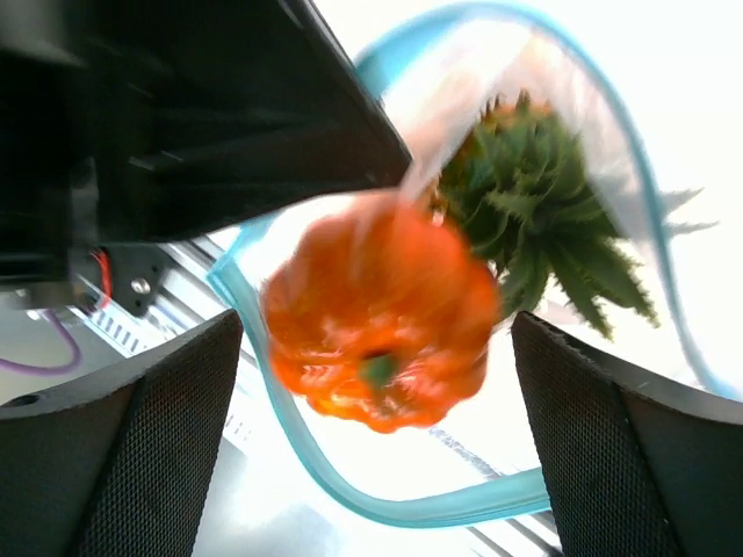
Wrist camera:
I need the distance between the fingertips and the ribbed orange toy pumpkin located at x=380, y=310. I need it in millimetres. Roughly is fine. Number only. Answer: 9
